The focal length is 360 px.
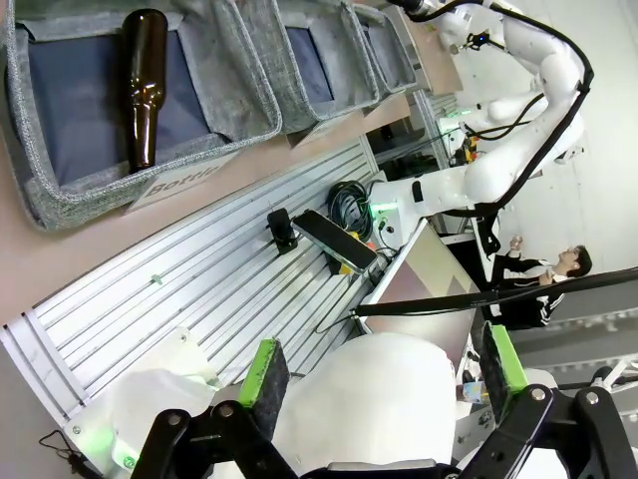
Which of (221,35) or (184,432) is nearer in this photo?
(184,432)

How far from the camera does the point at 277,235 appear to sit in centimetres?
70.0

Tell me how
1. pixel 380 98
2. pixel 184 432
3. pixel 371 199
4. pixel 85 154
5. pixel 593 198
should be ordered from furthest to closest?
1. pixel 593 198
2. pixel 371 199
3. pixel 380 98
4. pixel 85 154
5. pixel 184 432

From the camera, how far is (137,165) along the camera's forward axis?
299mm

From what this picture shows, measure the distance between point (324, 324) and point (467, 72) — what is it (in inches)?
118.40

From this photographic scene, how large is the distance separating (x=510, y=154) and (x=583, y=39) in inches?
111.59

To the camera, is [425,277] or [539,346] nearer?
[425,277]

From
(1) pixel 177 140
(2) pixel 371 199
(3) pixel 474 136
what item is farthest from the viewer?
(3) pixel 474 136

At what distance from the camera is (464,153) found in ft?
6.483

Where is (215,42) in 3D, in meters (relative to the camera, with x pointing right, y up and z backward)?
(-0.132, 0.257, -0.397)

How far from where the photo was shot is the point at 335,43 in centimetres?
64.7

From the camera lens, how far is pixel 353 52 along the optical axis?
2.114 ft

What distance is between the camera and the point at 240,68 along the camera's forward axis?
40.0 centimetres

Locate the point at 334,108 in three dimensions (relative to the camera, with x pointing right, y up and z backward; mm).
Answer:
(28, 262, -659)

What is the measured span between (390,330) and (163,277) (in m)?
0.560

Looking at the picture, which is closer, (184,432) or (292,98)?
(184,432)

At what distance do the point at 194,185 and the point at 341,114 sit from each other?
0.840 ft

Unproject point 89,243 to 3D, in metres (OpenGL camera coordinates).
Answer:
(-0.215, 0.001, -0.290)

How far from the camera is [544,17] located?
2.278m

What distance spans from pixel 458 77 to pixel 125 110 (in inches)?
107.26

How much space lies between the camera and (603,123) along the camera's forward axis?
240.5 centimetres

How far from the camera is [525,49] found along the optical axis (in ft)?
2.374

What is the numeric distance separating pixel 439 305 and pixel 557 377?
2639 millimetres
